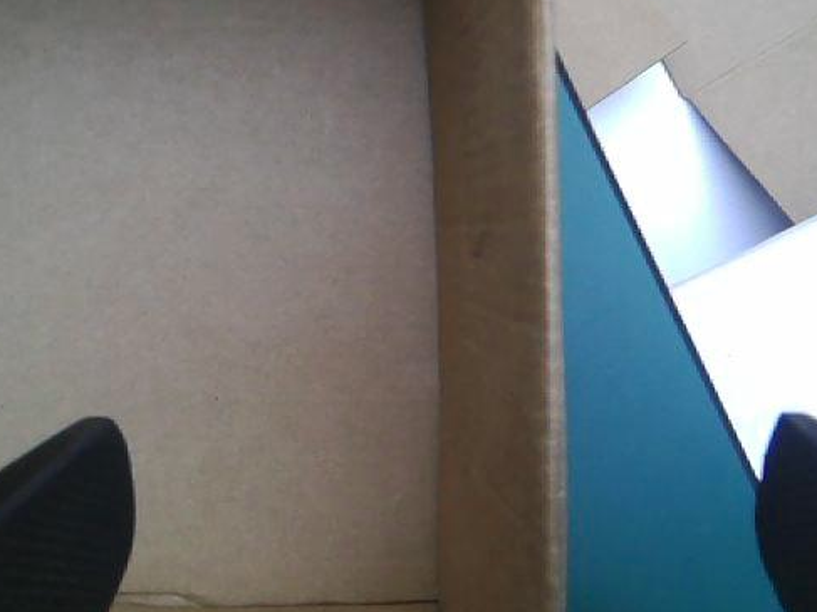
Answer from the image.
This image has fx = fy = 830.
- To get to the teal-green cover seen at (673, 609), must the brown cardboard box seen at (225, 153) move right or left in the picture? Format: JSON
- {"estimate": "right"}
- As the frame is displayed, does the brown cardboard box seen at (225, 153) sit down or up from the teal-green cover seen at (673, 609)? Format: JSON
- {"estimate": "up"}
